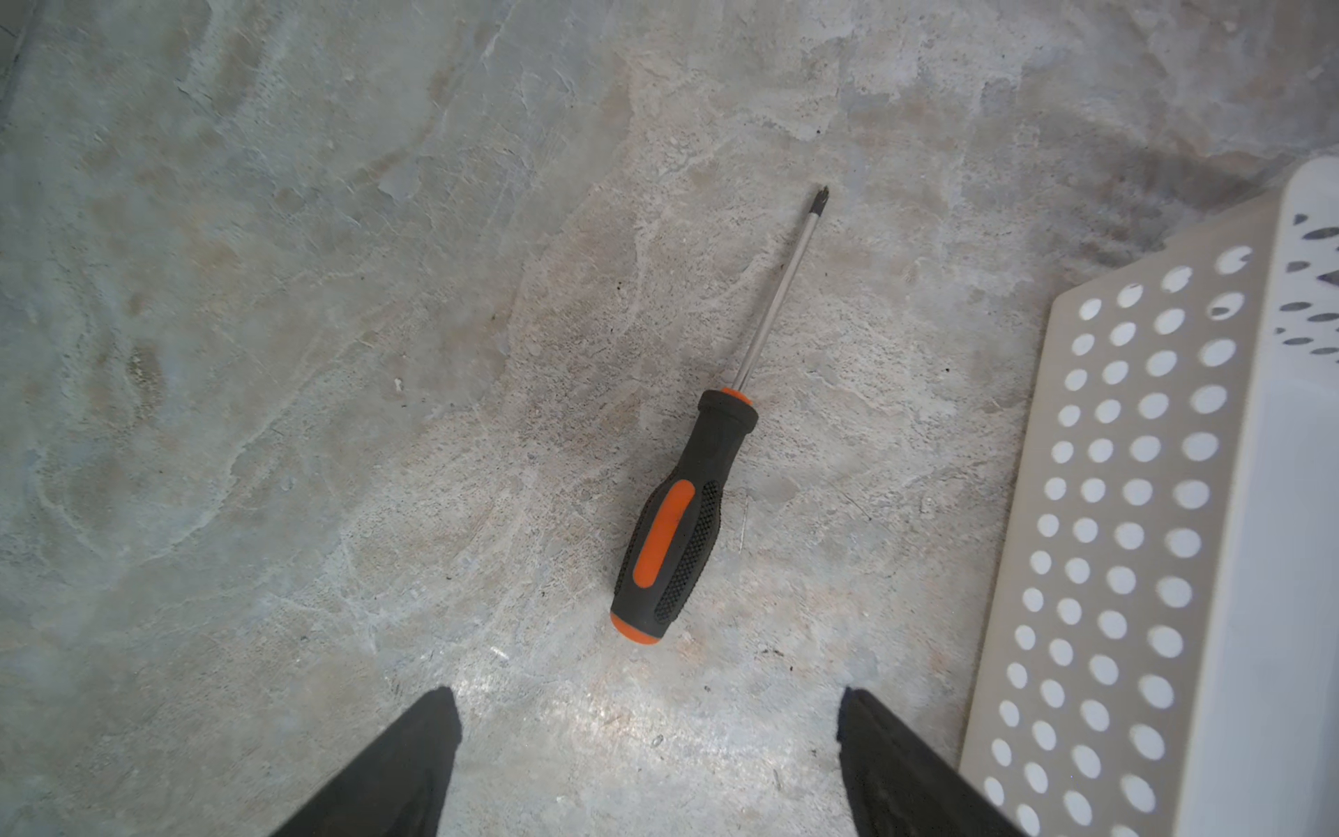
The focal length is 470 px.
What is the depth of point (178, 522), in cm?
17.8
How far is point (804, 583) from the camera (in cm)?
20.5
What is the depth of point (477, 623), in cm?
18.9
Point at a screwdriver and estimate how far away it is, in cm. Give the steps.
Position in the image: (676, 530)
Edge pixels: (628, 638), (827, 190)
Apparent span = sqrt((827 - 628)^2 + (638 - 190)^2) = 490 px
Real span ≈ 19.4 cm
Depth = focal length * real span / apparent span = 470 * 19.4 / 490 = 18.6 cm
